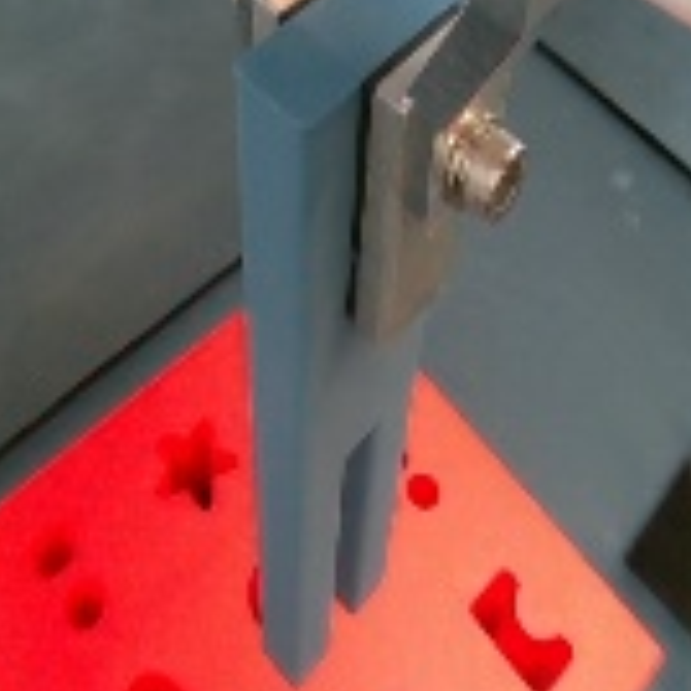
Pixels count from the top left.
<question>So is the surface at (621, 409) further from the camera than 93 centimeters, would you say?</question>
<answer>nope</answer>
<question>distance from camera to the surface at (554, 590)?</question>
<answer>36.0 centimeters</answer>
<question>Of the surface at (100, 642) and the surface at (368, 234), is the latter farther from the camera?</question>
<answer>nope</answer>
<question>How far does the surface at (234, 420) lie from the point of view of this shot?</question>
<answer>38.3 centimeters</answer>
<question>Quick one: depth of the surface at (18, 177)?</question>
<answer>40.0 centimeters</answer>
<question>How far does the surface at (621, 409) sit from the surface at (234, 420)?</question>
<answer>23.2 centimeters</answer>
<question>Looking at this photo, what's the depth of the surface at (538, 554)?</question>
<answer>36.8 centimeters</answer>
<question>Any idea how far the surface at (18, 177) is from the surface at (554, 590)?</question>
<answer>29.8 centimeters</answer>
